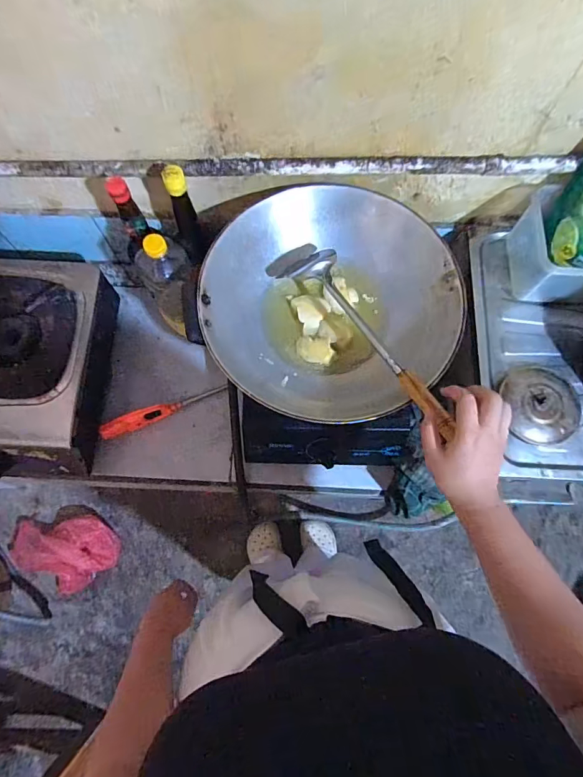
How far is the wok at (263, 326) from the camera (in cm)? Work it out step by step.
Opposite edges: (197, 303), (466, 303)
Actual span ~ 41.2 cm
Apparent span = 466 - 197 = 269 px
Focal length ~ 410 px
Distance = focal length * actual span / apparent span = 410 * 41.2 / 269 = 62.8 cm
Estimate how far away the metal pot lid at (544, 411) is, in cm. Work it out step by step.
Opposite edges: (501, 397), (578, 397)
Actual span ~ 11.6 cm
Apparent span = 578 - 501 = 77 px
Distance = focal length * actual span / apparent span = 410 * 11.6 / 77 = 61.8 cm
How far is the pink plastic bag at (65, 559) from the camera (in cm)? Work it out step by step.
Opposite edges: (9, 553), (120, 553)
Actual span ~ 33.6 cm
Apparent span = 120 - 9 = 111 px
Distance = focal length * actual span / apparent span = 410 * 33.6 / 111 = 124.1 cm
